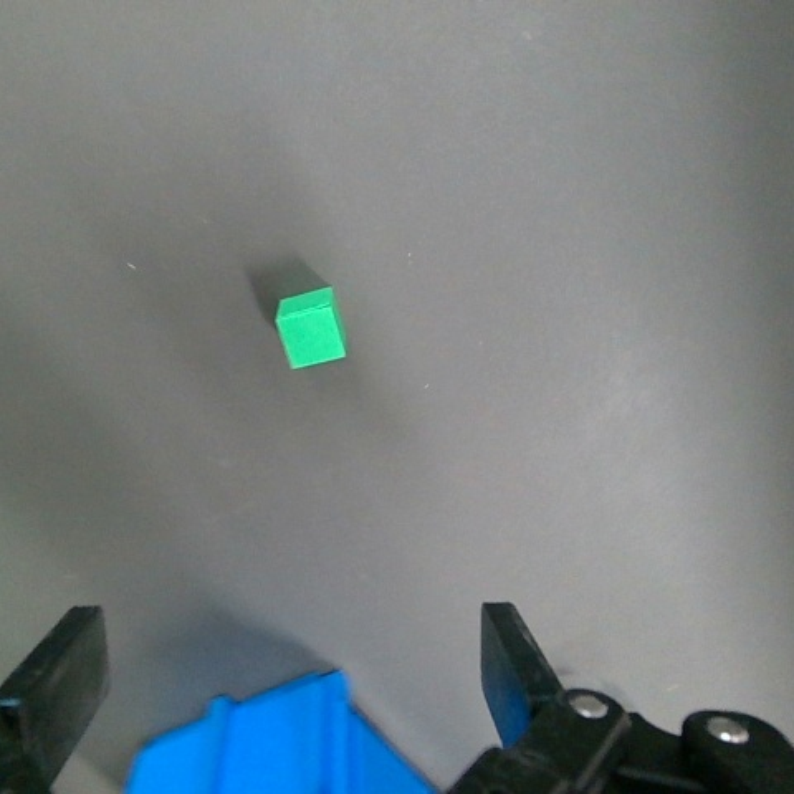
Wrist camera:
the green cube at pixel (310, 328) along-axis offset from fingertips (mm): 243
Wrist camera up/down from the gripper axis toward the green cube at pixel (310, 328): up
